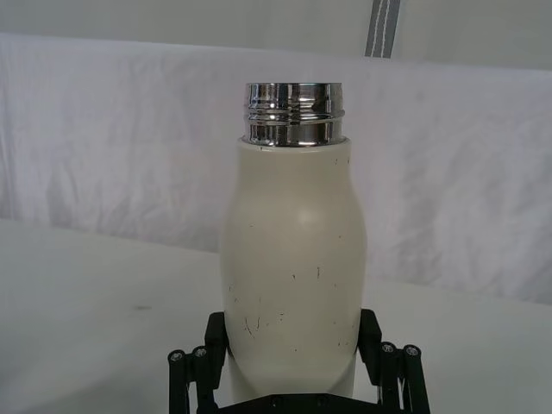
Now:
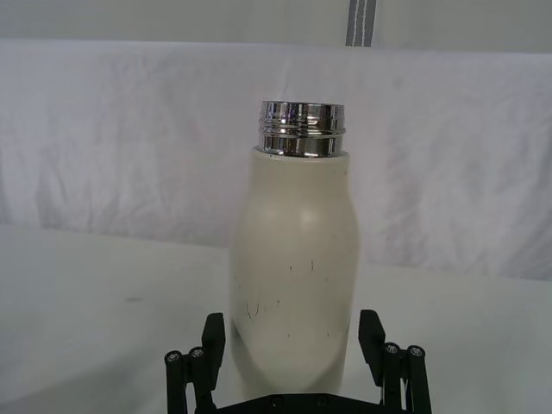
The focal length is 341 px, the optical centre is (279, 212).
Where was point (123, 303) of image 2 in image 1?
[130, 311]
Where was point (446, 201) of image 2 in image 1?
[462, 219]
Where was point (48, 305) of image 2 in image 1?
[54, 310]
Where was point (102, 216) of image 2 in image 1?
[111, 217]
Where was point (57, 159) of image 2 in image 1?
[69, 157]
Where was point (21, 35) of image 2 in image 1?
[39, 31]
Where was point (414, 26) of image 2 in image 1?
[435, 37]
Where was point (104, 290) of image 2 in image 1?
[111, 296]
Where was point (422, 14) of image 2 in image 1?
[444, 25]
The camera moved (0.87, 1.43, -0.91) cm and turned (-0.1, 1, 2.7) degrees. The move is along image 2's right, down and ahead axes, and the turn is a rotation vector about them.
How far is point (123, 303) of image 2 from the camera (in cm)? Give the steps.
Match in image 1: (130, 311)
Lens distortion: small
Without the rotation = (130, 311) rotated by (0.1, -1, -2.7) degrees = (128, 318)
Disparity in y = 318 - 303 = 15 px
Pixels from centre = 318 - 212 = 106 px
Depth = (focal length · move down - pixels from centre · move ahead) / disparity = (341 · 1.43 - 106 · (-0.91)) / 15 = (487.63 - (-96.46)) / 15 = 584.09 / 15 = 38.9 cm
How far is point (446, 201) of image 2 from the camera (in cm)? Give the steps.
Match in image 1: (462, 219)
Lens distortion: small
Without the rotation = (462, 219) rotated by (0.1, -1, -2.7) degrees = (455, 210)
Disparity in x = 455 - 446 = 9 px, too small to triangulate
Depth by eye ≈ 52.9 cm
